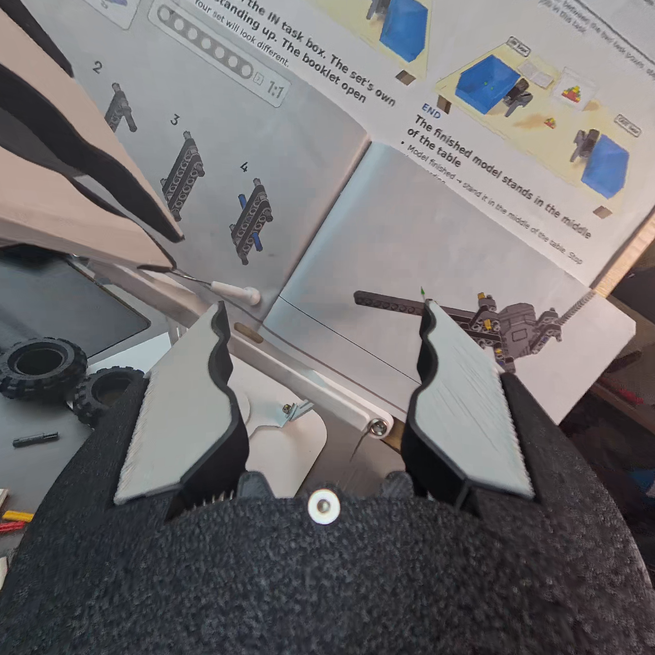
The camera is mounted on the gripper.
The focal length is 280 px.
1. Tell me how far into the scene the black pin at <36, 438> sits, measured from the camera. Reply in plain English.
The black pin at <36, 438> is at a depth of 210 mm.
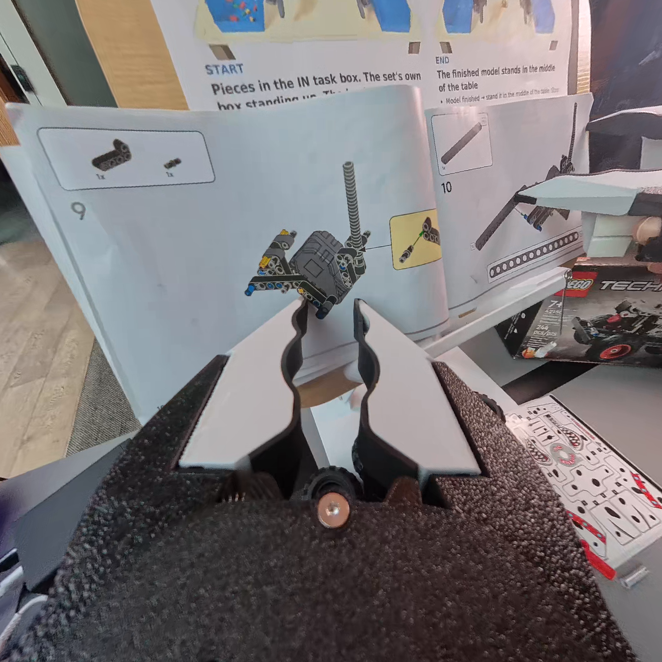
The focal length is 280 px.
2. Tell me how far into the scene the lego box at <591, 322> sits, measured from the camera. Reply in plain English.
The lego box at <591, 322> is at a depth of 319 mm.
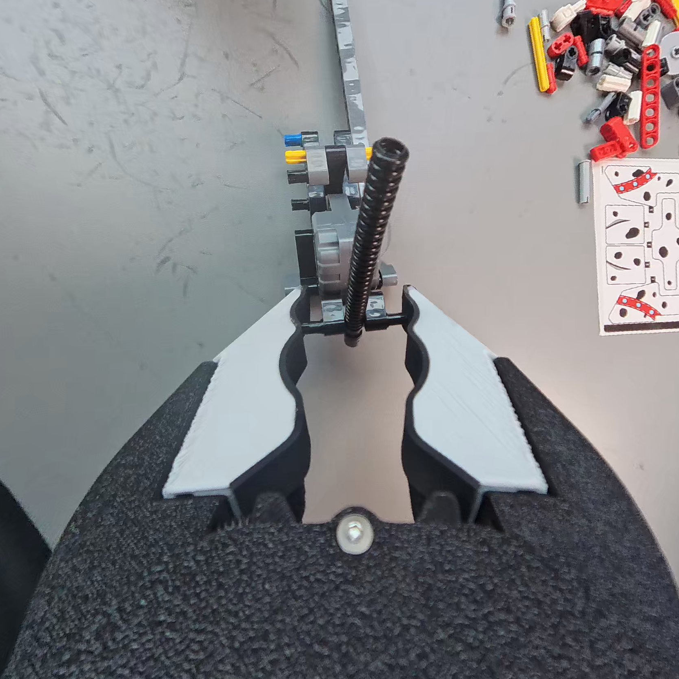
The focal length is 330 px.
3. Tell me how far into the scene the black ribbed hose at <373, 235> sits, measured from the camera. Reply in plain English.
The black ribbed hose at <373, 235> is at a depth of 83 mm.
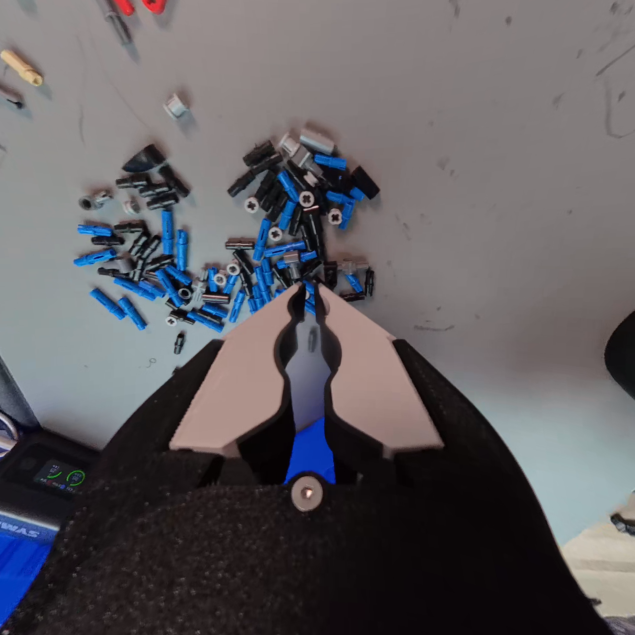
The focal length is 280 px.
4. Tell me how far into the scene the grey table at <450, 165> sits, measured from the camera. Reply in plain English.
The grey table at <450, 165> is at a depth of 140 mm.
